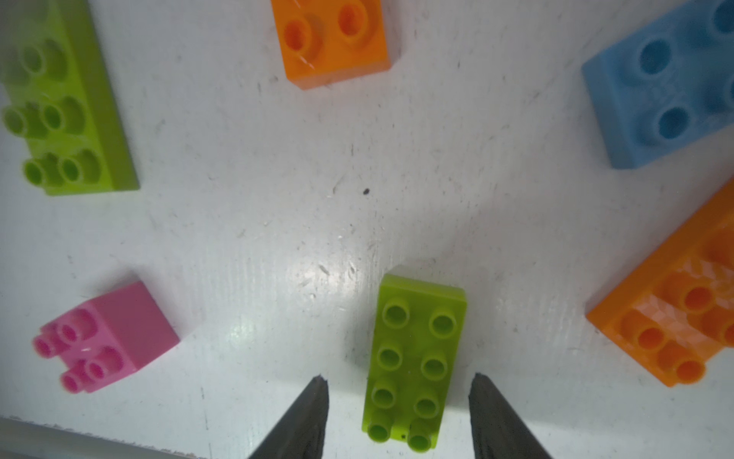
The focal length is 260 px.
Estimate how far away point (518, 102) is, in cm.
8.0
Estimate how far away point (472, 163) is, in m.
0.086
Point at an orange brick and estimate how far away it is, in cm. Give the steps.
Pixel: (330, 32)
Endpoints: (280, 46), (383, 26)
Size in the image = sqrt((383 - 280)**2 + (46 - 26)**2) = 105 px
Physical size ~ 3.0 cm
Distance = focal length * physical size / size in the image = 260 * 3.0 / 105 = 7.4 cm
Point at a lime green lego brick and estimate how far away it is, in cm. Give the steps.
Pixel: (421, 310)
Endpoints: (394, 439), (426, 282)
Size in the image = sqrt((426 - 394)**2 + (439 - 282)**2) = 160 px
Physical size ~ 5.9 cm
Distance = focal length * physical size / size in the image = 260 * 5.9 / 160 = 9.6 cm
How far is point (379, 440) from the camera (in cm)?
9.6
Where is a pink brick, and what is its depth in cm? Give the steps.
Pixel: (116, 332)
Endpoints: (83, 303), (125, 376)
Size in the image = sqrt((125 - 83)**2 + (376 - 303)**2) = 84 px
Physical size ~ 3.1 cm
Distance = focal length * physical size / size in the image = 260 * 3.1 / 84 = 9.6 cm
